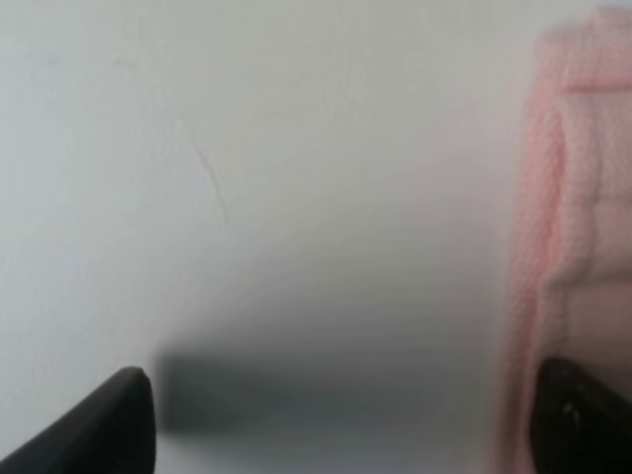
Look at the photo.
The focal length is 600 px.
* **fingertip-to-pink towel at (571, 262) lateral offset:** 4 centimetres to the right
